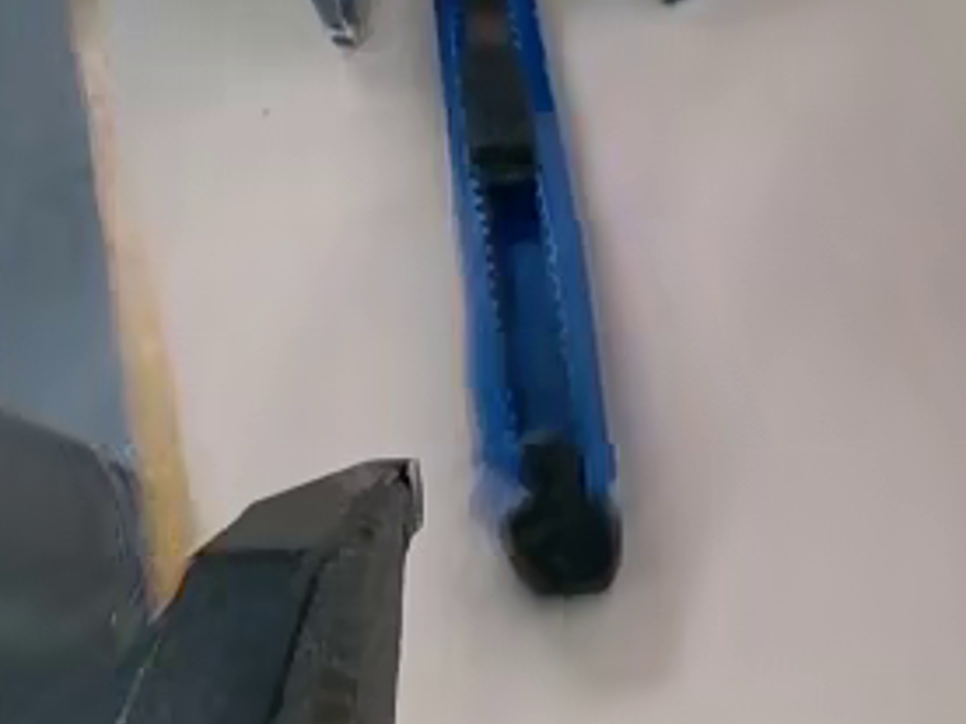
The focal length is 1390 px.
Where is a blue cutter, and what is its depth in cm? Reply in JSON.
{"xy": [530, 337], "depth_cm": 17.5}
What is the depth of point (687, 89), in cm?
20.3
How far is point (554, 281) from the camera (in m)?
0.180
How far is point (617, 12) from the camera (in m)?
0.212
